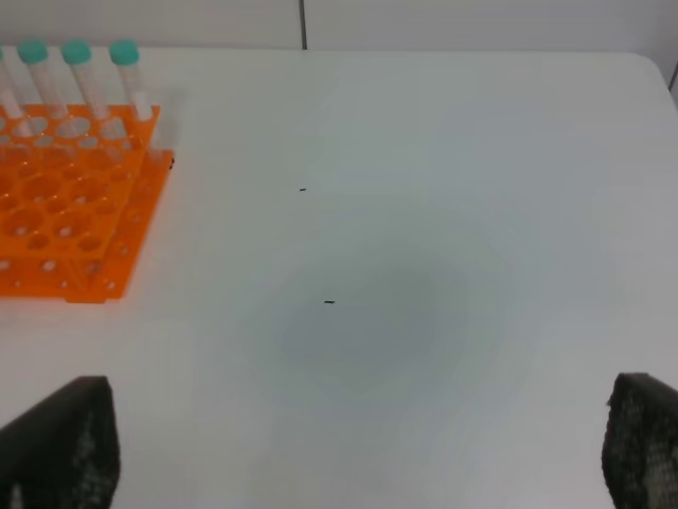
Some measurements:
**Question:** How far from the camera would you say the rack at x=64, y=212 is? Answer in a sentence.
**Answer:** The rack at x=64, y=212 is at a depth of 46.6 centimeters.

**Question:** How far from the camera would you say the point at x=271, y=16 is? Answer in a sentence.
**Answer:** The point at x=271, y=16 is at a depth of 68.2 centimeters.

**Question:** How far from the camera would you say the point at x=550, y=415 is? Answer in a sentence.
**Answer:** The point at x=550, y=415 is at a depth of 40.1 centimeters.

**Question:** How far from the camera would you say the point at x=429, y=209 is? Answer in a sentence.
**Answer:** The point at x=429, y=209 is at a depth of 53.0 centimeters.

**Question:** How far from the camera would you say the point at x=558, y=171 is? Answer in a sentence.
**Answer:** The point at x=558, y=171 is at a depth of 55.4 centimeters.

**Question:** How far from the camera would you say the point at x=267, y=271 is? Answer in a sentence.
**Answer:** The point at x=267, y=271 is at a depth of 49.2 centimeters.

